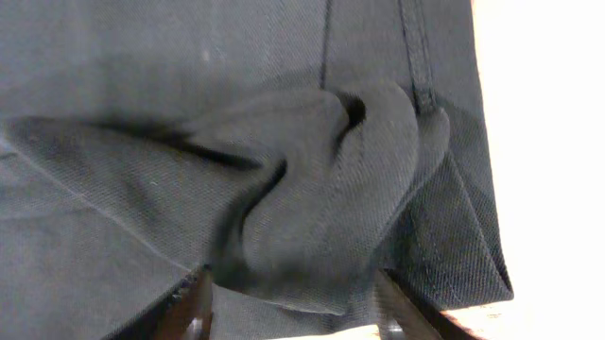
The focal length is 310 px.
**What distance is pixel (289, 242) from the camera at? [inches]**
About 4.2in.

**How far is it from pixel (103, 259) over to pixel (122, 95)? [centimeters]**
About 7.2cm.

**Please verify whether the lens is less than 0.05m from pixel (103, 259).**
No.

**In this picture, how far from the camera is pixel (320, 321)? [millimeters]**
About 118mm.

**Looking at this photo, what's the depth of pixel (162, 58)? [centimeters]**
About 11.7cm.

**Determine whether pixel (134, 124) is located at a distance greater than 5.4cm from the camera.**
Yes.

